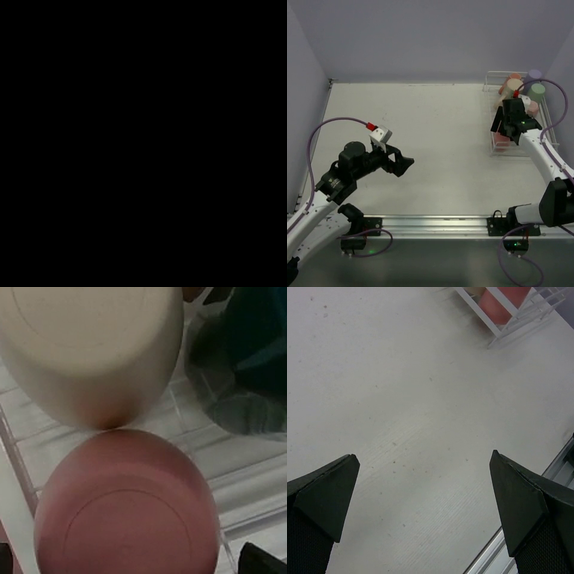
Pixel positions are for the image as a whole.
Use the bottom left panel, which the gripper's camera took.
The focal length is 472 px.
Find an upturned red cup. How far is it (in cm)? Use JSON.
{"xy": [127, 531], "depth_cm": 13.4}
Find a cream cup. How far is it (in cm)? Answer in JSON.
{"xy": [84, 306], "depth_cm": 12.9}
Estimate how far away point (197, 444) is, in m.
0.283
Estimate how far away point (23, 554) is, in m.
0.289
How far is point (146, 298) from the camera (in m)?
0.130
